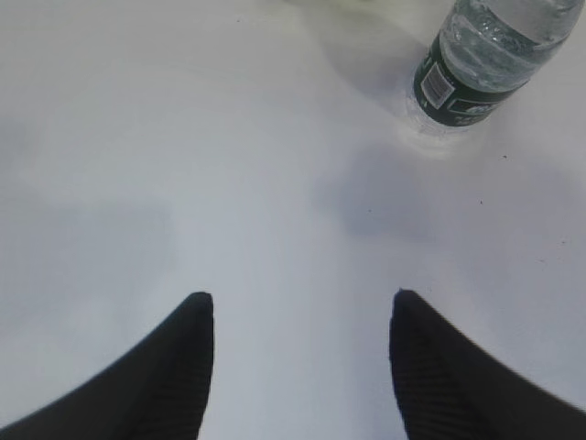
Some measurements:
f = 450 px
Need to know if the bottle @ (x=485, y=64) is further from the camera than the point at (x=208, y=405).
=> no
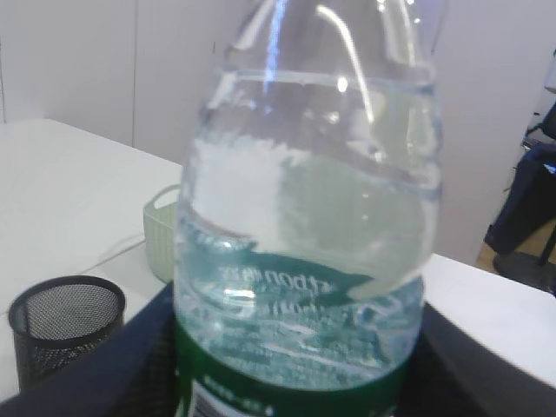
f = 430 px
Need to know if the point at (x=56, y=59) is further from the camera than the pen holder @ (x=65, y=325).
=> yes
